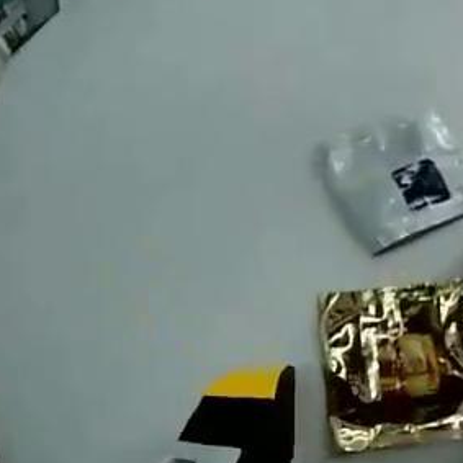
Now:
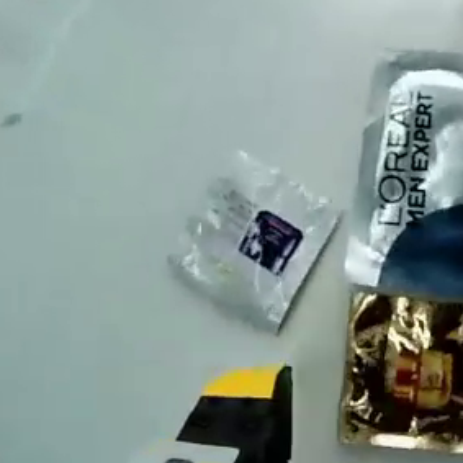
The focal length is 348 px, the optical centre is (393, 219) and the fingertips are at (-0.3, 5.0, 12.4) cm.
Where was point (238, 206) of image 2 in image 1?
[410, 145]
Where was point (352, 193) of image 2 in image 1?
out of view
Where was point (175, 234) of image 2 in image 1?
[338, 130]
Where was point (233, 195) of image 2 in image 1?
[411, 135]
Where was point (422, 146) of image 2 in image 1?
out of view
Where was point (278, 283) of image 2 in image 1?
[407, 216]
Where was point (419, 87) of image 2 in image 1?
out of view
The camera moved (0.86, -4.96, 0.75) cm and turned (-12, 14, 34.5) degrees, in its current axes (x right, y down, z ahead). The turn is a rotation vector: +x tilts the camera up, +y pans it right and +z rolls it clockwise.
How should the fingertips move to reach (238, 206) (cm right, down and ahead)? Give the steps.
Same point in image 1: (410, 145)
Lens distortion: large, but it has little effect on this depth
Corrected for the turn = (410, 145) rotated by (12, -14, -34.5) degrees = (254, 95)
Shift in y = 95 - 206 = -111 px
Pixels from centre = 95 - 219 = -124 px
Depth = (focal length * move down - pixels from centre * move ahead) / shift = (348 * (-4.96) - (-124) * 0.75) / (-111) = (-1726.08 - (-93)) / (-111) = -1633.08 / (-111) = 14.7 cm
Right of the camera ≈ -7.1 cm
Down from the camera ≈ -0.6 cm
Offset = (right, down, depth) - fingertips = (-7.1, -0.6, 14.7) - (-0.3, 5.0, 12.4) = (-6.8, -5.6, 2.3) cm
Would closing now pinch that exact spot? no
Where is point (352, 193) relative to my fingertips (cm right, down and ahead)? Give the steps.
Same point in image 1: out of view, so can't triangulate
Depth by eye ≈ 14.7 cm
Right of the camera = (x - centre x) * depth / focal length = (352 - 393) * 14.7 / 348 = -1.7 cm
Down from the camera = (y - centre y) * depth / focal length = (193 - 219) * 14.7 / 348 = -1.1 cm
Offset = (right, down, depth) - fingertips = (-1.7, -1.1, 14.7) - (-0.3, 5.0, 12.4) = (-1.4, -6.1, 2.3) cm
Would closing now pinch that exact spot? no
